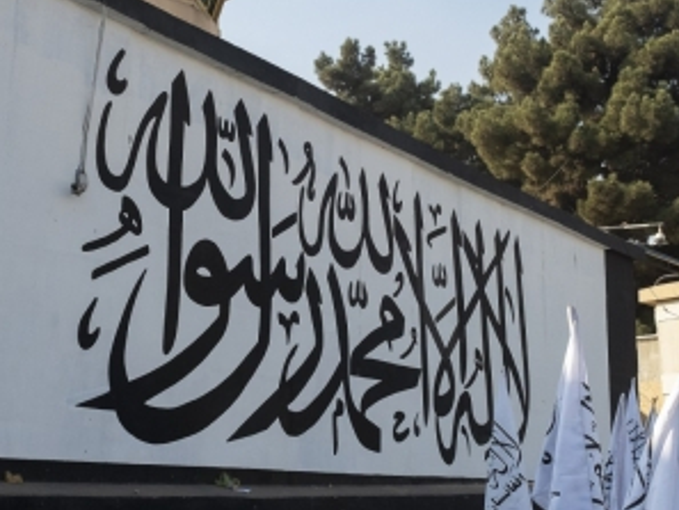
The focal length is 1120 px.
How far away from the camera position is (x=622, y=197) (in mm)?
24895

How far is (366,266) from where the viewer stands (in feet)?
38.2

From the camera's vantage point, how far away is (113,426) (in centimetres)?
826

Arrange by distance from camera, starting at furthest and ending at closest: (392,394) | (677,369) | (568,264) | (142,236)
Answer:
(677,369) → (568,264) → (392,394) → (142,236)

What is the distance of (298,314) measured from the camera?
10487mm

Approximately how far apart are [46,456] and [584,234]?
1048 cm

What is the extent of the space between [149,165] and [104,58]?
91cm

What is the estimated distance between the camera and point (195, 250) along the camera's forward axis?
9.25 meters

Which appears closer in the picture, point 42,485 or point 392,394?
point 42,485

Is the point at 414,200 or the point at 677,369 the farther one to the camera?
the point at 677,369

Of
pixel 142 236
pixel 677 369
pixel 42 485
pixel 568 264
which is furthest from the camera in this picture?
pixel 677 369

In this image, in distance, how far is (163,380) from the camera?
875 cm

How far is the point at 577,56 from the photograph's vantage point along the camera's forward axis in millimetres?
27724

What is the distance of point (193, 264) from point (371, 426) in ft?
10.3

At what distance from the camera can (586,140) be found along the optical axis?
85.5ft

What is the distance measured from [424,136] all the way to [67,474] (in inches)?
901

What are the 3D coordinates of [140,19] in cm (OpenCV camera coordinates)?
(-162, -192, 905)

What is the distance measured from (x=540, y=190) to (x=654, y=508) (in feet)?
74.2

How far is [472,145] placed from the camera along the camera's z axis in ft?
95.4

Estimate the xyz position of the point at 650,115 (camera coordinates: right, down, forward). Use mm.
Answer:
(6822, -3065, 25185)

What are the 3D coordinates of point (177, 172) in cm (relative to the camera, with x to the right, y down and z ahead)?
(-134, -68, 918)

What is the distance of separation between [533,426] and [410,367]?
112 inches

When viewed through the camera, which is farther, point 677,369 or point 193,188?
point 677,369
